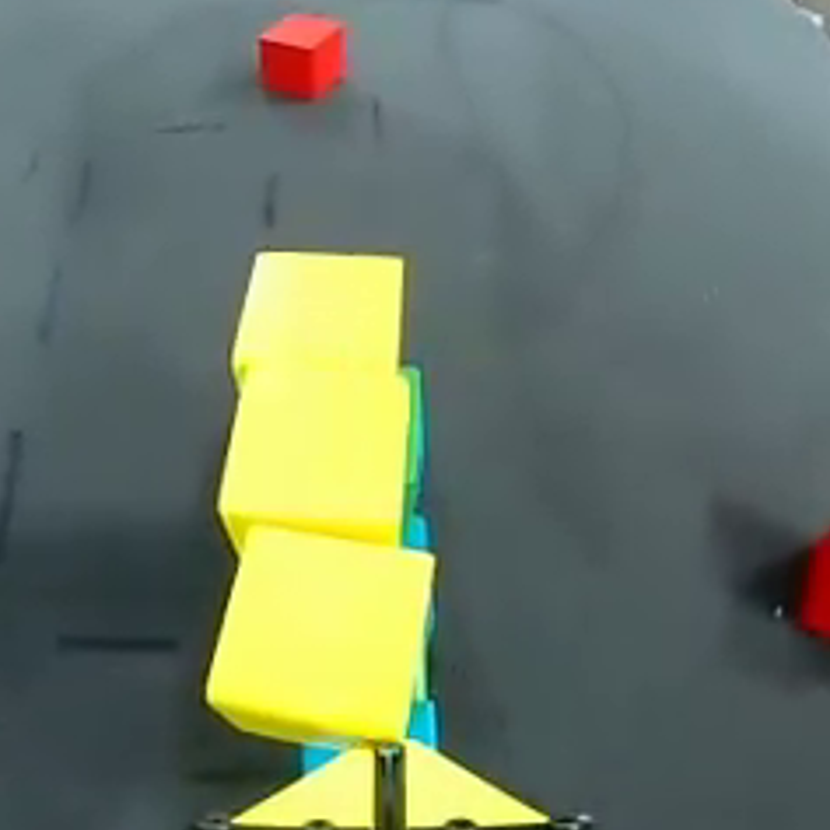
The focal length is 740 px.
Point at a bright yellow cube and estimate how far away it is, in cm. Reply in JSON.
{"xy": [320, 439], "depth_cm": 12.8}
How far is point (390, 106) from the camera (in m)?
0.319
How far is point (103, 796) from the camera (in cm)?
17.6
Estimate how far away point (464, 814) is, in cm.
8.9
